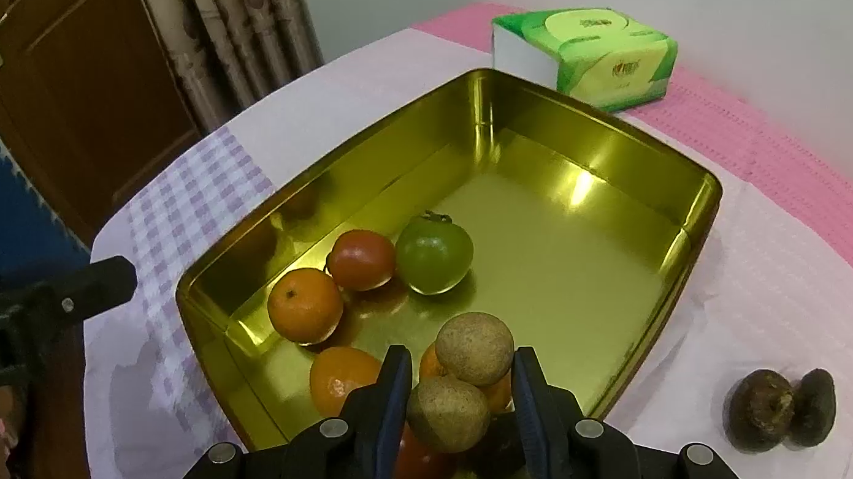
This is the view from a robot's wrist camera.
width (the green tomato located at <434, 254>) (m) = 0.04
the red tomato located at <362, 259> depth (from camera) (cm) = 18
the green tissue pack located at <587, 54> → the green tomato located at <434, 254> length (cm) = 18
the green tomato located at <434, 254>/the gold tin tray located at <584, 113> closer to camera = green tomato
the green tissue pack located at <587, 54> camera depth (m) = 0.22
